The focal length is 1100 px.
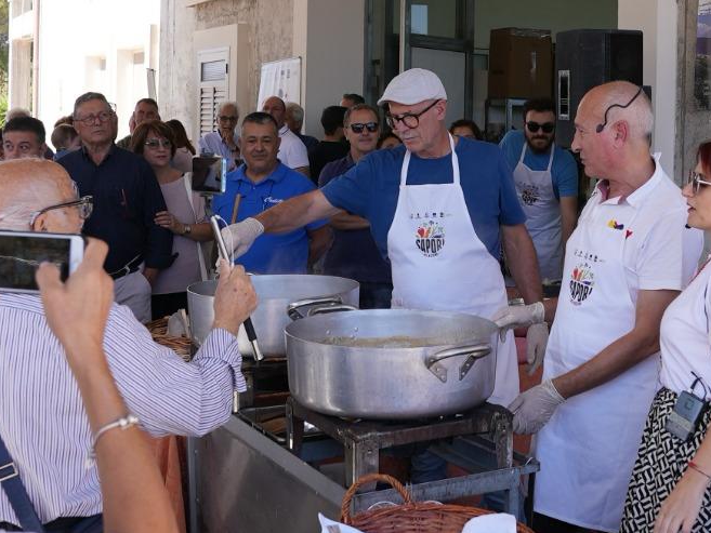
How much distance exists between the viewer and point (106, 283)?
1.40 m

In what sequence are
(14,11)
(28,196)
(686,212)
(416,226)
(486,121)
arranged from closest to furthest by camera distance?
(28,196) → (686,212) → (416,226) → (486,121) → (14,11)

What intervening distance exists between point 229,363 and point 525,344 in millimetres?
1750

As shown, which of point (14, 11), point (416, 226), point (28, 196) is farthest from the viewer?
point (14, 11)

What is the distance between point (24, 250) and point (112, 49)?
1432cm

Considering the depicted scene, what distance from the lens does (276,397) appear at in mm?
3270

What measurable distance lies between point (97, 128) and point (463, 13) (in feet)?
15.7

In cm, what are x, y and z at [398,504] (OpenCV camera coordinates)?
(8, 41, 194)

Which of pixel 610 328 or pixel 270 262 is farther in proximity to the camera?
pixel 270 262

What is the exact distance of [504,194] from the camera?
3.51 m

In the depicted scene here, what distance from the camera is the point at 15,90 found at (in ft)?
92.5

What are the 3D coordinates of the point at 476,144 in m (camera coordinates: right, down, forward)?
(0.39, -0.40, 3.52)

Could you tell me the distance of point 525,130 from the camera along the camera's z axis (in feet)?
20.1

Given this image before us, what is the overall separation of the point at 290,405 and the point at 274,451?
0.21 metres

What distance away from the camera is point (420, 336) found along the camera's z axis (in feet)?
8.59

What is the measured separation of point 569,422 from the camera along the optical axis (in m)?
2.86

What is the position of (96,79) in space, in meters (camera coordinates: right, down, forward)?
(-3.84, -2.81, 16.57)

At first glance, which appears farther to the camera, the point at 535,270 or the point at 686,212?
the point at 535,270

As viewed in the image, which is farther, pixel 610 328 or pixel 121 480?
pixel 610 328

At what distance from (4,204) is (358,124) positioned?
4.26 meters

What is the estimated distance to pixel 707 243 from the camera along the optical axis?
159 inches

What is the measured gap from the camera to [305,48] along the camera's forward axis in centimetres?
865

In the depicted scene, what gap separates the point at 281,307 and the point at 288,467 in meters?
0.51
